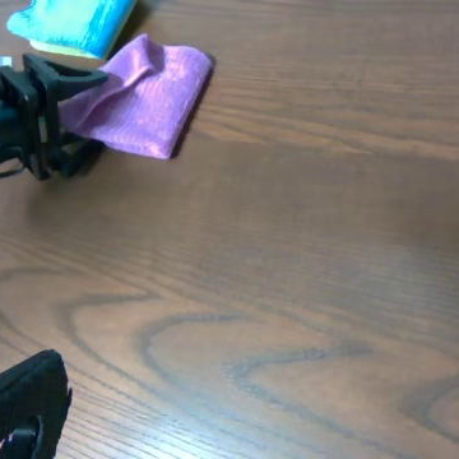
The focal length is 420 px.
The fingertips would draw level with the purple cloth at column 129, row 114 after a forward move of 400 mm.
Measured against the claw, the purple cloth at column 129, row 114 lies left.
